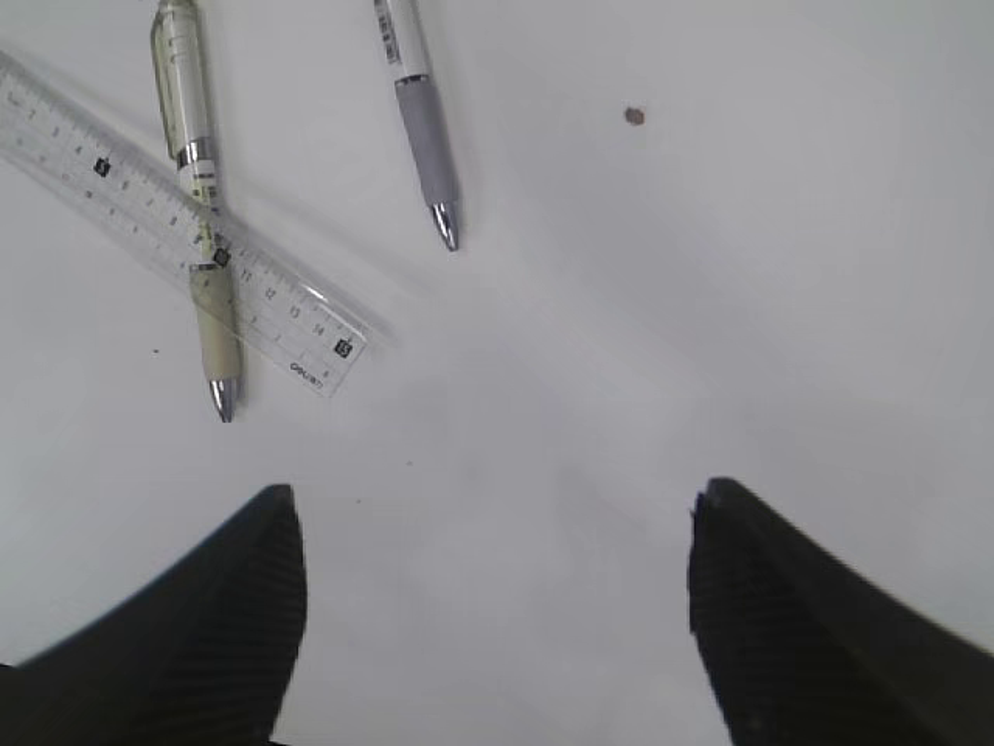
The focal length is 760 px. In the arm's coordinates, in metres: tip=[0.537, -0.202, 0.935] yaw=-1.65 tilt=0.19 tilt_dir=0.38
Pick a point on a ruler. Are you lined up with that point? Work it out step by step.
Ruler: pixel (302, 325)
Going straight down, the gripper lands at: (520, 312)
Error right in the image: about -0.071 m
Error up in the image: about -0.003 m
Image right, in the arm's axes = (cos(yaw), sin(yaw)) = (cos(-1.65), sin(-1.65)) = (-0.079, -0.997)
Image up, in the arm's axes = (-sin(yaw), cos(yaw)) = (0.997, -0.079)
Move = error right * image right + error up * image up = -0.071 * (-0.079, -0.997) + (-0.003) * (0.997, -0.079) = (0.003, 0.071) m
New position = tip + move = (0.537, -0.202) + (0.003, 0.071) = (0.540, -0.131) m
Distance to move = sqrt(0.003^2 + 0.071^2) = 0.071 m
Lined up (within 0.02 m)? 0.071 >= 0.02, so no
